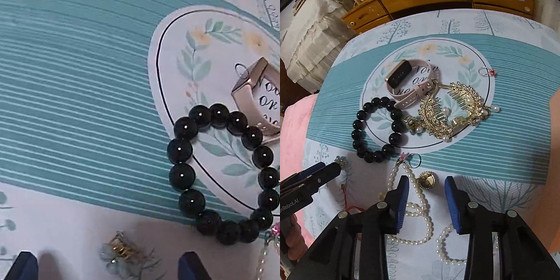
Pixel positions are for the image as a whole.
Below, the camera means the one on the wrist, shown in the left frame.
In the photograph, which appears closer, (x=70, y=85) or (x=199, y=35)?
(x=70, y=85)

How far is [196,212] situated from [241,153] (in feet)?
0.212

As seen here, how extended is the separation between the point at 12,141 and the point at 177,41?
0.145 metres

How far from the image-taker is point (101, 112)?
0.540ft

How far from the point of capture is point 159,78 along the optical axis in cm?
18.8

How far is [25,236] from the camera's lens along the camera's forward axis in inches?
4.92

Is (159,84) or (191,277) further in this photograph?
(159,84)

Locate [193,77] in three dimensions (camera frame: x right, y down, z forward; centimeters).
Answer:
(4.0, -4.7, 19.9)

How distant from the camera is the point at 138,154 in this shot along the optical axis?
0.162m

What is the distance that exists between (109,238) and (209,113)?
10.1cm

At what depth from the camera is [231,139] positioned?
0.623ft

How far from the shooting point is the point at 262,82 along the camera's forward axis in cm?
22.7

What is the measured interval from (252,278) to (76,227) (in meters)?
0.121

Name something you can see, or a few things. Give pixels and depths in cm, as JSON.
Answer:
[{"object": "small flower clip", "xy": [118, 252], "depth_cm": 13.7}]

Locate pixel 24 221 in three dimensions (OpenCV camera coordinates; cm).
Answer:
(-5.9, 4.1, 12.7)

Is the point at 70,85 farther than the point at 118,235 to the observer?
Yes

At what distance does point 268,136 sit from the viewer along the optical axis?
0.196 m

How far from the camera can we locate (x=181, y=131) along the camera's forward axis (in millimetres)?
166
